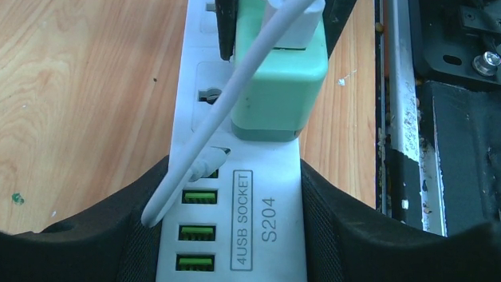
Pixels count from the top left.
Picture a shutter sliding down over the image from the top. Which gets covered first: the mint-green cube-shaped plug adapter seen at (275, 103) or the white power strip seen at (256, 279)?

the mint-green cube-shaped plug adapter

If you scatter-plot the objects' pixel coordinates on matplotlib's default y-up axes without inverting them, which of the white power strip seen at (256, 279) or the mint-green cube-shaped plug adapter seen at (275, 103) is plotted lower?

the mint-green cube-shaped plug adapter

